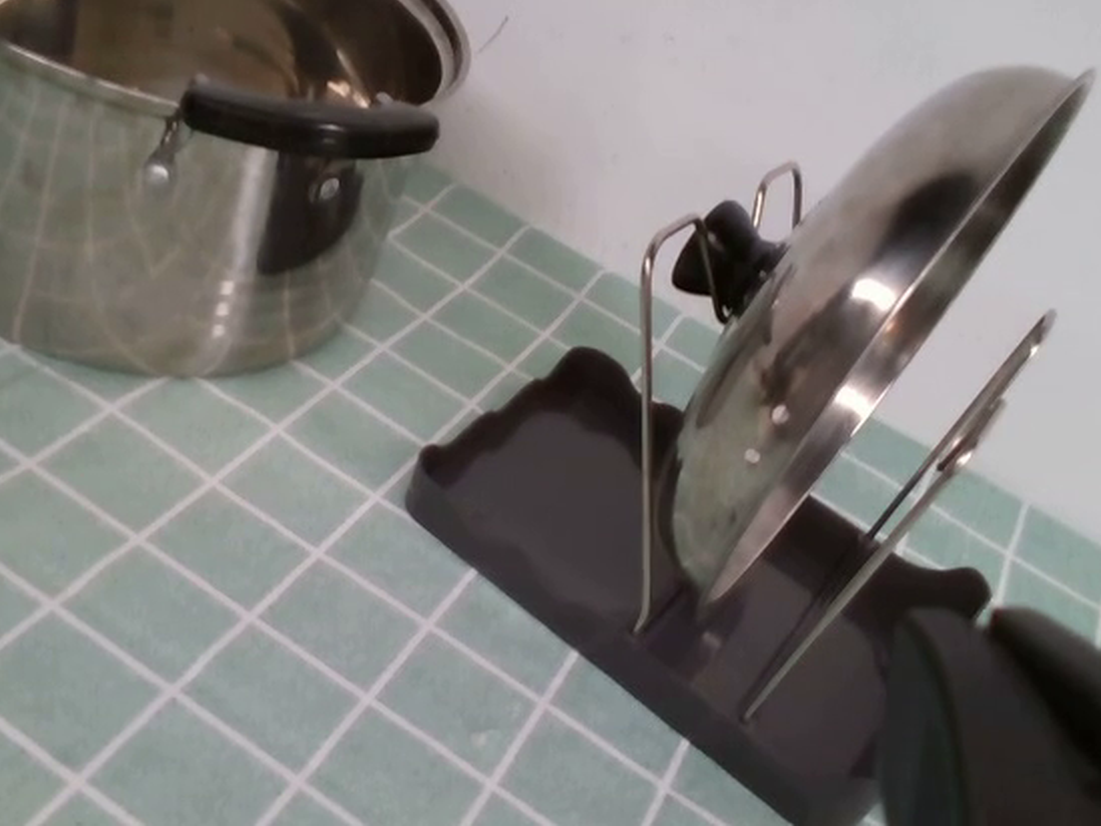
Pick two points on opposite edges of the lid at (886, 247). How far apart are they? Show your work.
Real span ≈ 18.4 cm
Edge pixels: (672, 547), (1015, 67)
Span in pixels = √((1015 − 672)² + (547 − 67)²) = 590 px
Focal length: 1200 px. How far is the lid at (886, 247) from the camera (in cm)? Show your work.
Depth = focal length × real span / span in pixels = 1200 × 18.4 / 590 = 37.4 cm
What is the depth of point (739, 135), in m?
0.585
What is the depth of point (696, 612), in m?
0.476
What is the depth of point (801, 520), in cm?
51.5
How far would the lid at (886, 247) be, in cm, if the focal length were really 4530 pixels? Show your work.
Depth = focal length × real span / span in pixels = 4530 × 18.4 / 590 = 141.3 cm
